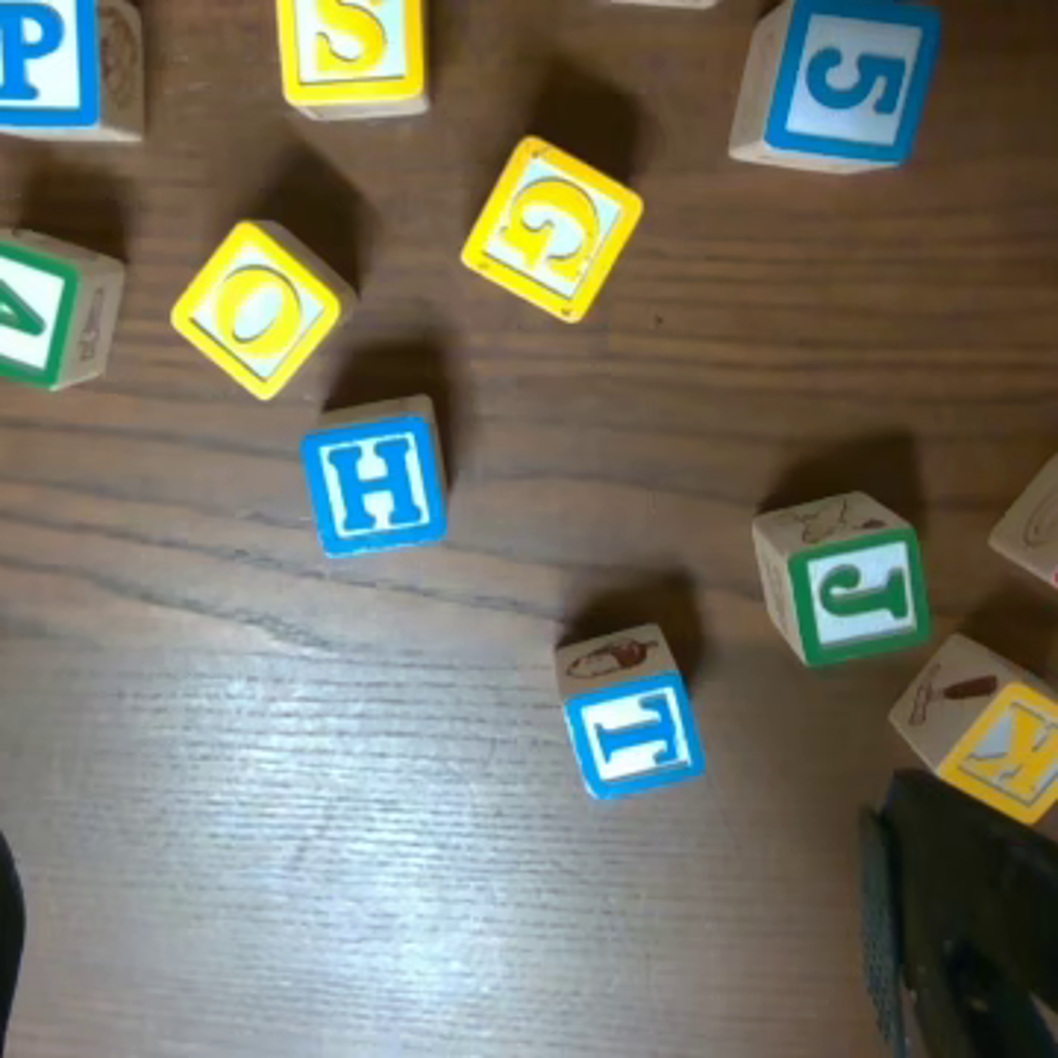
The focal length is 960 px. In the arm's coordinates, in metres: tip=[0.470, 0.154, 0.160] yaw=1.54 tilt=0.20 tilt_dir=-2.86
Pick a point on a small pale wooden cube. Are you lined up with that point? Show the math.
Small pale wooden cube: pixel (988, 724)
Spot straight below the gripper: (456, 510)
Gap right in the picture ≈ 0.131 m
Gap up in the picture ≈ -0.044 m
Picture right, in the arm's axes = (cos(yaw), sin(yaw)) = (cos(1.54), sin(1.54)) = (0.031, 1.000)
Picture up, in the arm's axes = (-sin(yaw), cos(yaw)) = (-1.000, 0.031)
Move = gap right · picture right + gap up · picture up = 0.131 · (0.031, 1.000) + (-0.044) · (-1.000, 0.031) = (0.048, 0.130) m
New position = tip + move = (0.470, 0.154) + (0.048, 0.130) = (0.518, 0.284) m
Distance to move = √(0.048² + 0.130²) = 0.139 m
Lined up (within 0.02 m)? 0.139 ≥ 0.02, so no
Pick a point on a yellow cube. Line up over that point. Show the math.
Yellow cube: pixel (263, 307)
Spot straight below the gripper: (456, 510)
Gap right in the picture ≈ -0.044 m
Gap up in the picture ≈ 0.053 m
Picture right, in the arm's axes = (cos(yaw), sin(yaw)) = (cos(1.54), sin(1.54)) = (0.031, 1.000)
Picture up, in the arm's axes = (-sin(yaw), cos(yaw)) = (-1.000, 0.031)
Move = gap right · picture right + gap up · picture up = -0.044 · (0.031, 1.000) + 0.053 · (-1.000, 0.031) = (-0.054, -0.042) m
New position = tip + move = (0.470, 0.154) + (-0.054, -0.042) = (0.416, 0.112) m
Distance to move = √((-0.054)² + (-0.042)²) = 0.068 m
Already lined up (within 0.02 m)? 0.068 ≥ 0.02, so no
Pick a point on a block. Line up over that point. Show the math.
Block: pixel (556, 221)
Spot straight below the gripper: (456, 510)
Gap right in the picture ≈ 0.022 m
Gap up in the picture ≈ 0.072 m
Picture right, in the arm's axes = (cos(yaw), sin(yaw)) = (cos(1.54), sin(1.54)) = (0.031, 1.000)
Picture up, in the arm's axes = (-sin(yaw), cos(yaw)) = (-1.000, 0.031)
Move = gap right · picture right + gap up · picture up = 0.022 · (0.031, 1.000) + 0.072 · (-1.000, 0.031) = (-0.071, 0.024) m
New position = tip + move = (0.470, 0.154) + (-0.071, 0.024) = (0.399, 0.178) m
Distance to move = √((-0.071)² + 0.024²) = 0.075 m
Already lined up (within 0.02 m)? 0.075 ≥ 0.02, so no
